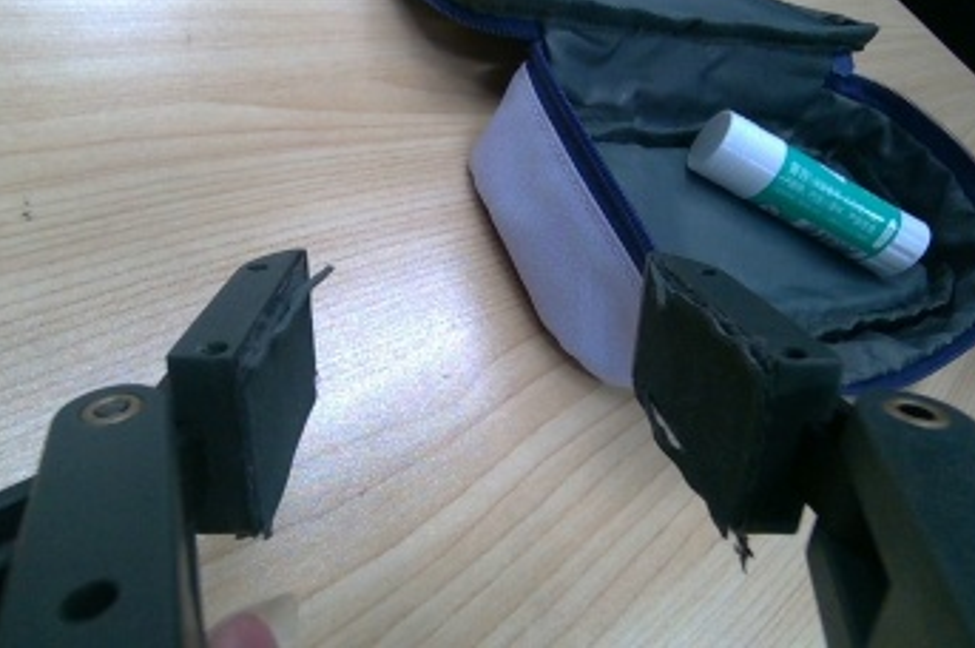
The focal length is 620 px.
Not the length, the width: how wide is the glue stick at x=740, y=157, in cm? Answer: About 2.4 centimetres.
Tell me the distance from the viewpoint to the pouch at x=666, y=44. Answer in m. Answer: It's roughly 0.237 metres from the lens.
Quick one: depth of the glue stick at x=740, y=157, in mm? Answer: I'd say 230 millimetres.
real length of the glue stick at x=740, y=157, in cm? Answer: Maybe 9.9 centimetres.
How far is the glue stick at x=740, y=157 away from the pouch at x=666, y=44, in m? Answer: Somewhere around 0.053 metres.
